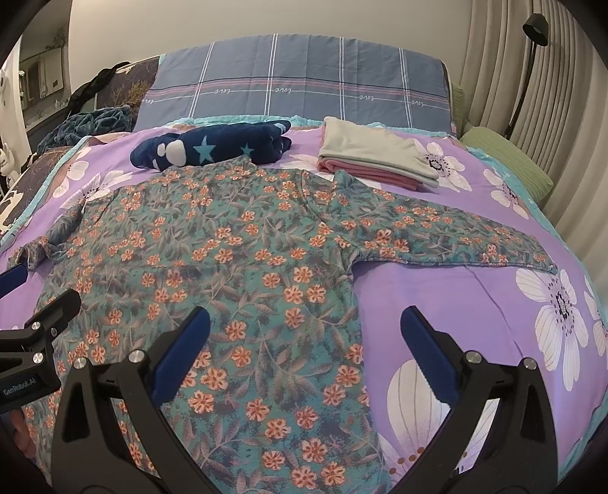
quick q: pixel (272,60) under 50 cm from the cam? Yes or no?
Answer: No
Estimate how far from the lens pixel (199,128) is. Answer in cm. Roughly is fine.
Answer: 43
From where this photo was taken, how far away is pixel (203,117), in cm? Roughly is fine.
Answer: 77
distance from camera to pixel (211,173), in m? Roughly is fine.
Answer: 0.37
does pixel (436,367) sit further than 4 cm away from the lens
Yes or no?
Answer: Yes
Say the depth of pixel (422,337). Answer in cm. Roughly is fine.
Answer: 9
